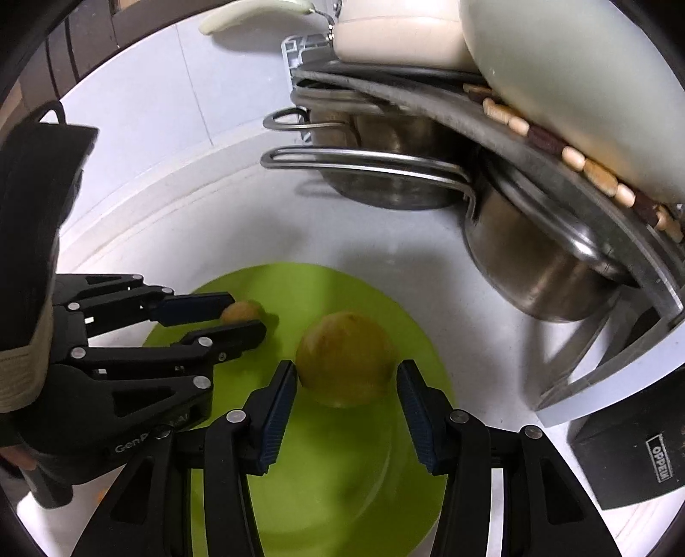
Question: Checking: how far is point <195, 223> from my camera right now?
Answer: About 25.8 cm.

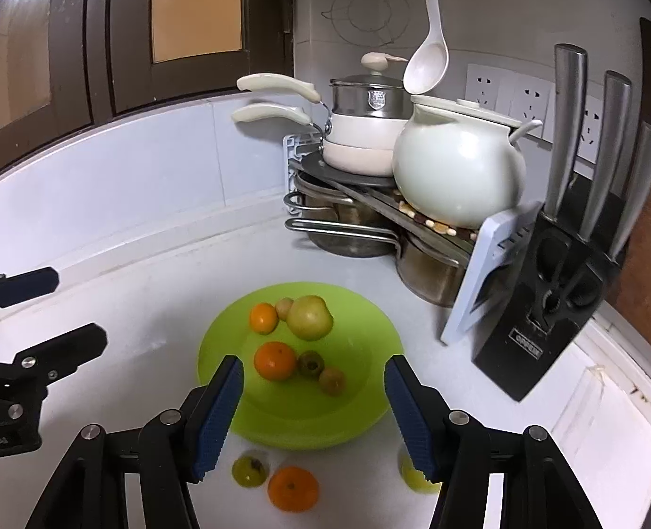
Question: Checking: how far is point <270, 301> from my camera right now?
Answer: About 35.6 cm.

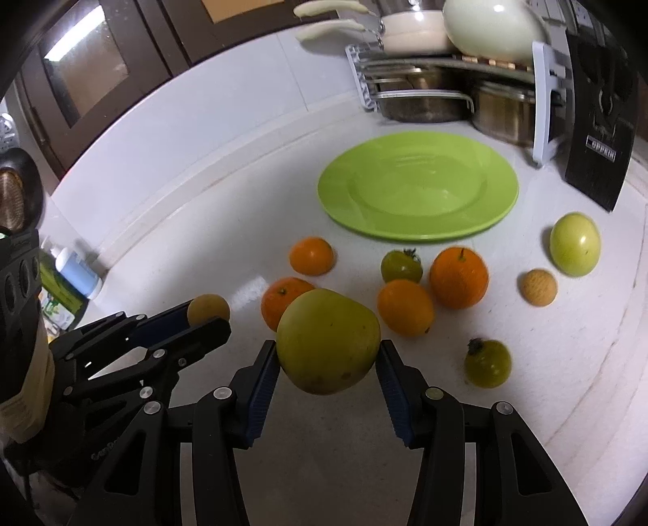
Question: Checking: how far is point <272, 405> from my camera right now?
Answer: About 14.7 cm.

